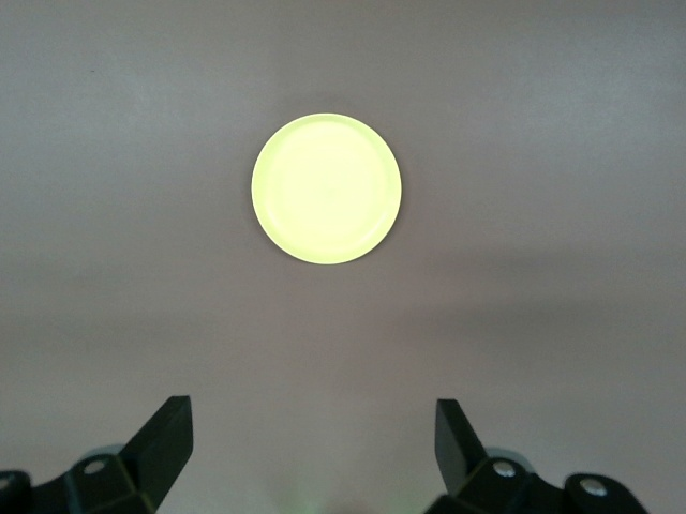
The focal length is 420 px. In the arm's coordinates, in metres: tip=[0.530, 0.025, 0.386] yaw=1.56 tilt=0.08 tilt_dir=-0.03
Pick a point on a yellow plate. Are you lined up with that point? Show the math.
Yellow plate: at (327, 187)
Spot straight below the gripper: (334, 246)
Gap right in the image ≈ -0.008 m
Gap up in the image ≈ 0.075 m
Image right, in the arm's axes = (cos(yaw), sin(yaw)) = (cos(1.56), sin(1.56)) = (0.011, 1.000)
Image up, in the arm's axes = (-sin(yaw), cos(yaw)) = (-1.000, 0.011)
Move = gap right · image right + gap up · image up = -0.008 · (0.011, 1.000) + 0.075 · (-1.000, 0.011) = (-0.075, -0.007) m
New position = tip + move = (0.530, 0.025) + (-0.075, -0.007) = (0.455, 0.018) m
Distance to move = √((-0.075)² + (-0.007)²) = 0.075 m
Lined up (within 0.02 m)? 0.075 ≥ 0.02, so no
